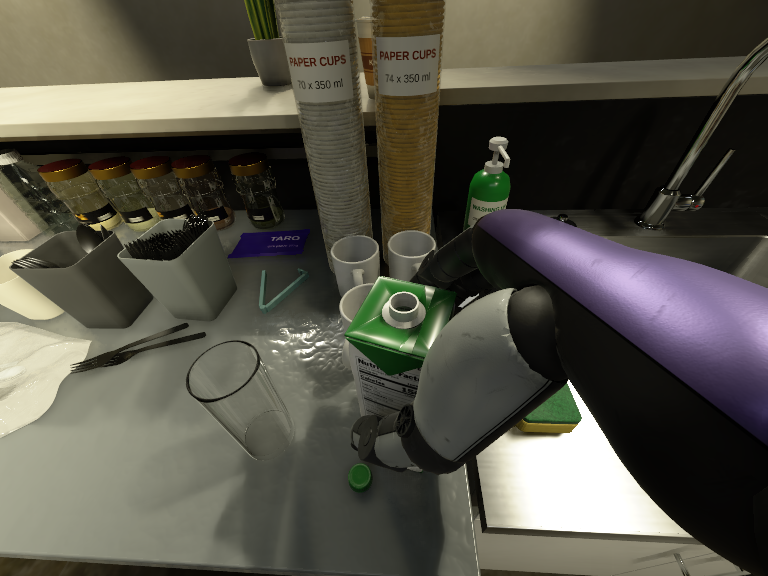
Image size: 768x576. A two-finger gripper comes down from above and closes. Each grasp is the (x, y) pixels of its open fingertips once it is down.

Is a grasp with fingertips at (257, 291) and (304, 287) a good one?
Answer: Yes

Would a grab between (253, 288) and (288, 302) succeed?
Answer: No

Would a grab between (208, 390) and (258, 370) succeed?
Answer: No

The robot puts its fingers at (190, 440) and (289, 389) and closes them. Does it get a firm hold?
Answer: No

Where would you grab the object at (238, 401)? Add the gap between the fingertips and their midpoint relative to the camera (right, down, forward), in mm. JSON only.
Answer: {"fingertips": [[190, 416], [273, 358]], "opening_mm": 86, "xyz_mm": [-146, 96, 304]}

